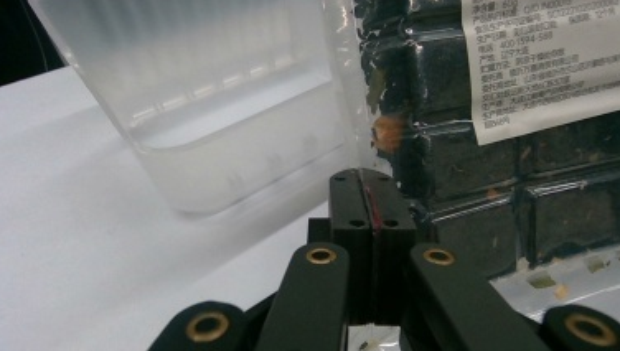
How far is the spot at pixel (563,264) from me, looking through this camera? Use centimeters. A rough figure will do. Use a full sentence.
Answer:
The range from the camera to the spot at pixel (563,264) is 13 centimetres.
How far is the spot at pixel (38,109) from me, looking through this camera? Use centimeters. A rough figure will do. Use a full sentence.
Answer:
The range from the camera to the spot at pixel (38,109) is 30 centimetres.
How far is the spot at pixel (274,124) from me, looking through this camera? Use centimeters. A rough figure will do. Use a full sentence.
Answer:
The range from the camera to the spot at pixel (274,124) is 18 centimetres.
